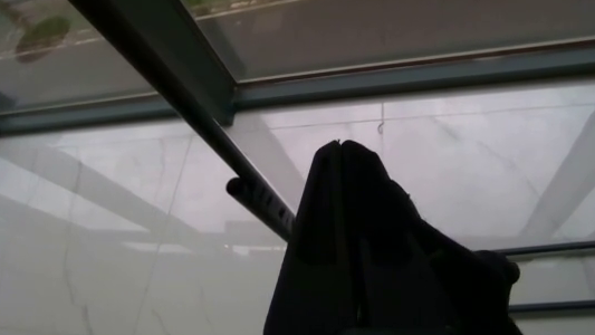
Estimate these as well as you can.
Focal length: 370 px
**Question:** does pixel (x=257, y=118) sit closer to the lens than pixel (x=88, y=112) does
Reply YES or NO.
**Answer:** YES

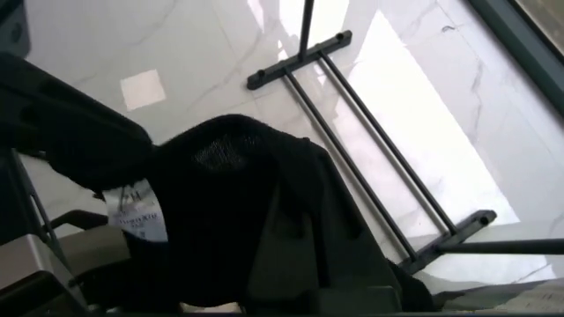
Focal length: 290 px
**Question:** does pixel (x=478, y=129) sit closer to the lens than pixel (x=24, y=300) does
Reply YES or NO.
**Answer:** NO

